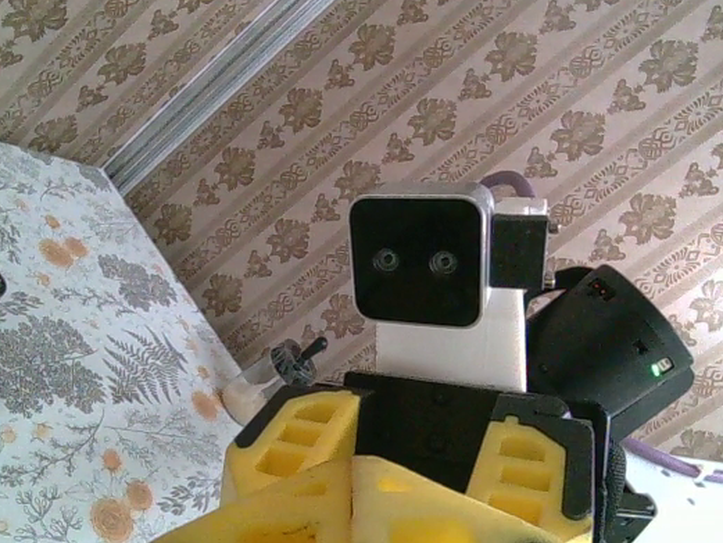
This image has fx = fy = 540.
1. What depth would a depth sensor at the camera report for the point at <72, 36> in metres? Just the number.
0.606
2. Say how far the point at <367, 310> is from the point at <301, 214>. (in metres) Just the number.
0.642
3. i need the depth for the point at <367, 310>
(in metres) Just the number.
0.179
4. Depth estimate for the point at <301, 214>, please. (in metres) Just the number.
0.808
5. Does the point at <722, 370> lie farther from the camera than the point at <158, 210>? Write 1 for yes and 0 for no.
0
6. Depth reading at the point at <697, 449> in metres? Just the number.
0.702
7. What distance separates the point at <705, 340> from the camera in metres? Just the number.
0.694
